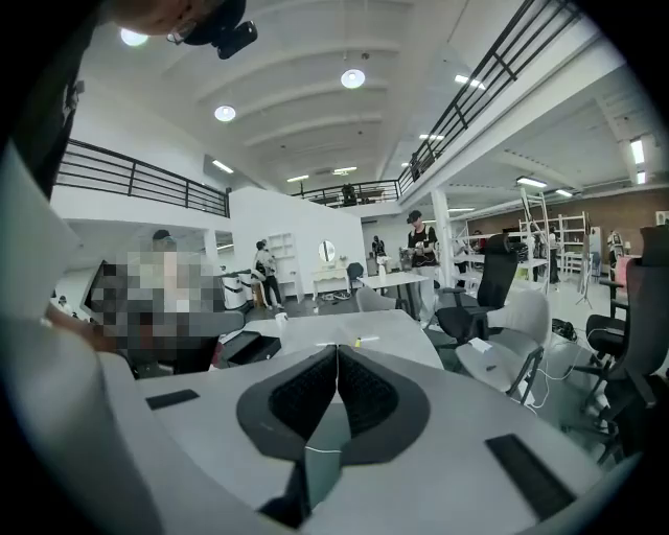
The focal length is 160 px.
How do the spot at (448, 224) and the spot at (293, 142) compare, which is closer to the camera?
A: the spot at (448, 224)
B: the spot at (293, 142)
A
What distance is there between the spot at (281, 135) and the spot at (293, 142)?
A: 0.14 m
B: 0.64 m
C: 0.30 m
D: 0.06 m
B
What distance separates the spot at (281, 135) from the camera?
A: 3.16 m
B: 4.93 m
B
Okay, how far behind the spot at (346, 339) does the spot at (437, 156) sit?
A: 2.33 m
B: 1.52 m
A
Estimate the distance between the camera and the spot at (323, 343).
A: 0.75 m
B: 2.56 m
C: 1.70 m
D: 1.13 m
A
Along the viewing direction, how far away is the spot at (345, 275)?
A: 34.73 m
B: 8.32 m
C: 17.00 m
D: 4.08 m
D
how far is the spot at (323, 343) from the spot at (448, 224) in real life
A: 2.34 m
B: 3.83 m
B
